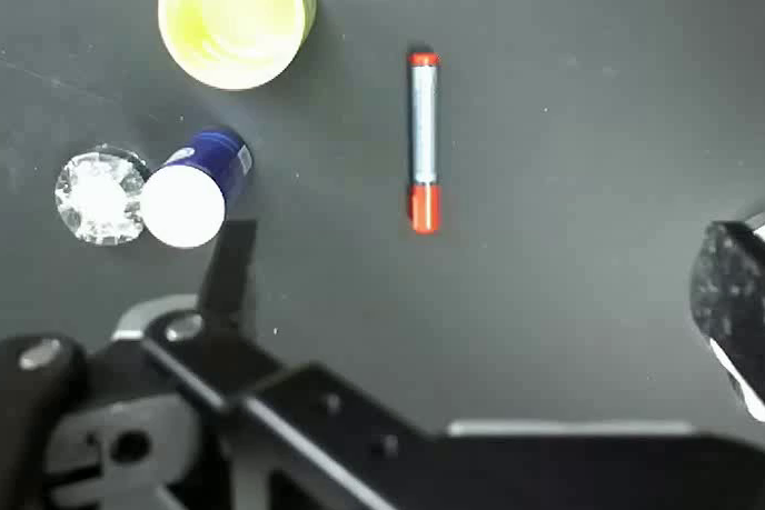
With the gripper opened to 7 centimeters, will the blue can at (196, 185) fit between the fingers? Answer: yes
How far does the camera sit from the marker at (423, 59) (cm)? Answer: approx. 56.0 centimeters
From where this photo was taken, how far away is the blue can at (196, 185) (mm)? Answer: approx. 496 millimeters
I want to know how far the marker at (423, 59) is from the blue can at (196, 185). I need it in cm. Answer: approx. 17.9 centimeters
